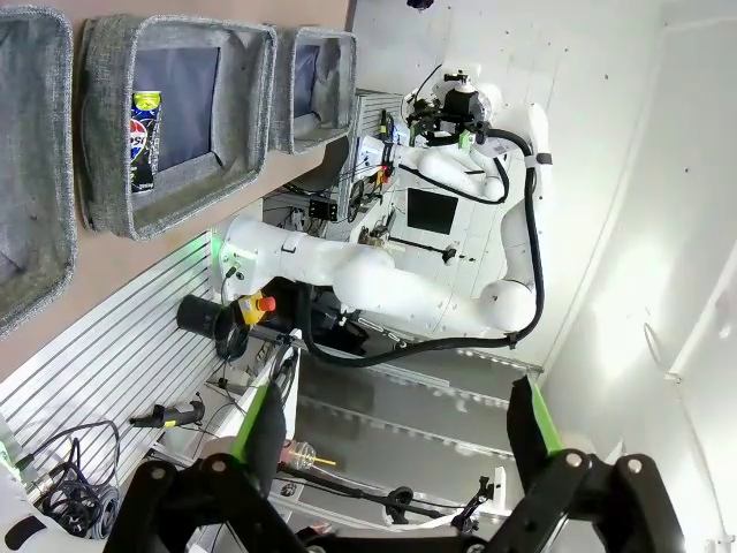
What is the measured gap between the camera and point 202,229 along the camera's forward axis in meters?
0.611

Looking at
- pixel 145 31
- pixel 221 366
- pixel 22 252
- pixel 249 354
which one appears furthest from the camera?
pixel 249 354

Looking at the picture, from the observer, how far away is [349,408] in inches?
137.58

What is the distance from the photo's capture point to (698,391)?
1.573 meters

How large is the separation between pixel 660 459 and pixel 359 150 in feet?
7.366

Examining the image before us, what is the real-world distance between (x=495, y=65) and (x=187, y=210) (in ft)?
10.563

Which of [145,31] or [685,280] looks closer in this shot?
[145,31]

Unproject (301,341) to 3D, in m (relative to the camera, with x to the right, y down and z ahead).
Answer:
(-0.221, 0.182, 1.285)

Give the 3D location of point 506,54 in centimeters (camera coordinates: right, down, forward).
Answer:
(107.1, -182.1, 286.6)

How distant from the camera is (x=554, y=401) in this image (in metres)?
3.541

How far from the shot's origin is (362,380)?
384.4 cm

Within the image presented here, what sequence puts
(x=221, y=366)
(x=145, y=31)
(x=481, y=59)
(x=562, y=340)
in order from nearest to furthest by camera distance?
(x=145, y=31), (x=221, y=366), (x=481, y=59), (x=562, y=340)

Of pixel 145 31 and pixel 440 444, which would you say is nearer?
pixel 145 31

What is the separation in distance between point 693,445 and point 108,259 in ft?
7.442

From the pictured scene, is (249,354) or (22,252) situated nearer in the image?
(22,252)

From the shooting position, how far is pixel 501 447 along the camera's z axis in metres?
3.224

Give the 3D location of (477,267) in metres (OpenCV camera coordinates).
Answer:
(0.987, -0.145, 3.819)

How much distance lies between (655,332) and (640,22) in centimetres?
243.7

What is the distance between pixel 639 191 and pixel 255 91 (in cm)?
316.8

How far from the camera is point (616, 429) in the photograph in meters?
2.278

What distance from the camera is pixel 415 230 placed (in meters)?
3.602

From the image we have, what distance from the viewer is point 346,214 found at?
206.7cm

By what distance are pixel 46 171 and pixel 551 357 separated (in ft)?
14.307
